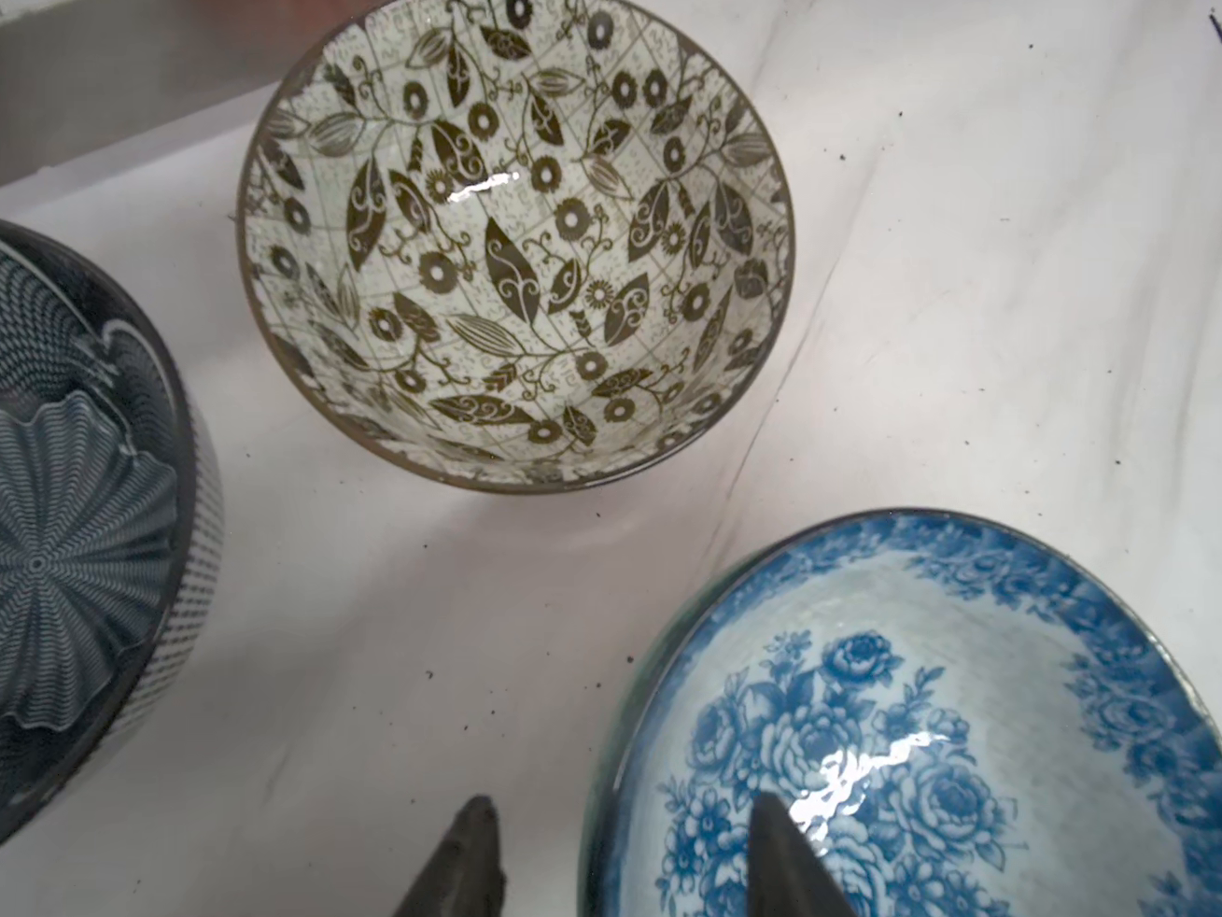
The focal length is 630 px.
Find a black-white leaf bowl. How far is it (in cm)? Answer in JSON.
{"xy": [518, 226], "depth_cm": 18.4}
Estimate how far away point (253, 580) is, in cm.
16.2
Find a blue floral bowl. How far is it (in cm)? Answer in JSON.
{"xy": [910, 673], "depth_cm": 14.4}
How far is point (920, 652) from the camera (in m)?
0.142
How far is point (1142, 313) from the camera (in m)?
0.220
